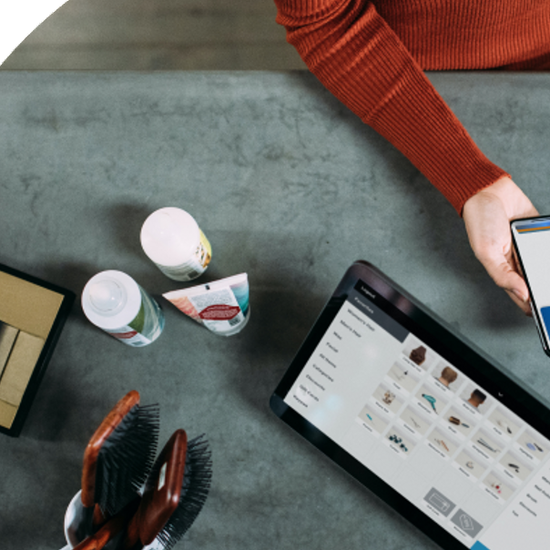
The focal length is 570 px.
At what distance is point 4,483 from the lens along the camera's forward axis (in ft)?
2.85

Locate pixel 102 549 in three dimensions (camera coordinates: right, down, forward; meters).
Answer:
(-0.23, 0.36, 0.74)

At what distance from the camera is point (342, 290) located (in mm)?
721

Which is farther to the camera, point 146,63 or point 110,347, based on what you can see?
point 146,63

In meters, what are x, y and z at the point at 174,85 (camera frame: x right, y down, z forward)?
(-0.16, -0.31, 0.98)

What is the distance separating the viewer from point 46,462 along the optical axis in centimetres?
87

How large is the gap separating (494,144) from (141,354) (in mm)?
645

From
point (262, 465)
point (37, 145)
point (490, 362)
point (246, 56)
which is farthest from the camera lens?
point (246, 56)

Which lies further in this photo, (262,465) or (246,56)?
(246,56)

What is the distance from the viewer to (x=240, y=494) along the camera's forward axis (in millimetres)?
825

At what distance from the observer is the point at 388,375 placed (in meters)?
0.72

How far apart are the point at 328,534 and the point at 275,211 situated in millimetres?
500

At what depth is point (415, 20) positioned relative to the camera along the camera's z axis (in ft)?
3.15

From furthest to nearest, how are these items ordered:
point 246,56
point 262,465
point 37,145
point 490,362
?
point 246,56
point 37,145
point 262,465
point 490,362

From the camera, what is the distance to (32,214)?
3.14 feet

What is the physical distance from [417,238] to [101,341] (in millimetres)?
515

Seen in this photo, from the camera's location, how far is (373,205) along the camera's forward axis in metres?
0.90

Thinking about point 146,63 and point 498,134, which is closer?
point 498,134

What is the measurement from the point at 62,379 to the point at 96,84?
48 centimetres

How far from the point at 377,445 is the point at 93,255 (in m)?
0.53

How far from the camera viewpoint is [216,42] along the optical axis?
1.63m

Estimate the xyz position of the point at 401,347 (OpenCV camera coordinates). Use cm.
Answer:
(16, 9, 71)

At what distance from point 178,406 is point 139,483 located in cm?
14
